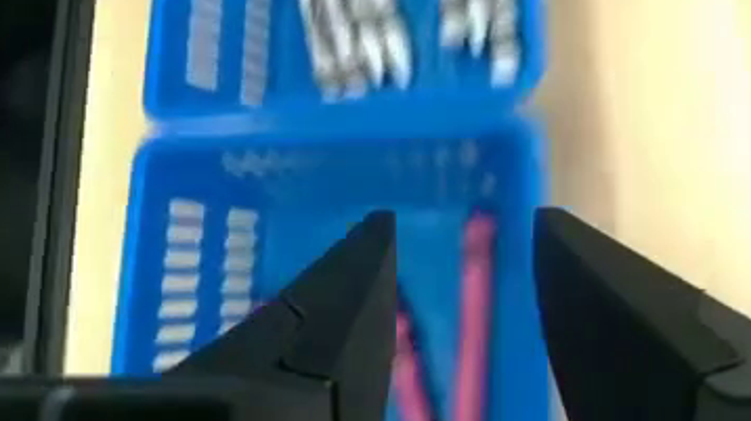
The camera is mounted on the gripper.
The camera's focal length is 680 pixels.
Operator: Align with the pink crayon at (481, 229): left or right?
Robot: right
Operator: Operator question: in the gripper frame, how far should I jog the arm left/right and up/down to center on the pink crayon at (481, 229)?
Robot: right by 1.1 centimeters; down by 4.7 centimeters
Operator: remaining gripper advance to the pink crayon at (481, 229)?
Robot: about 8.2 centimeters
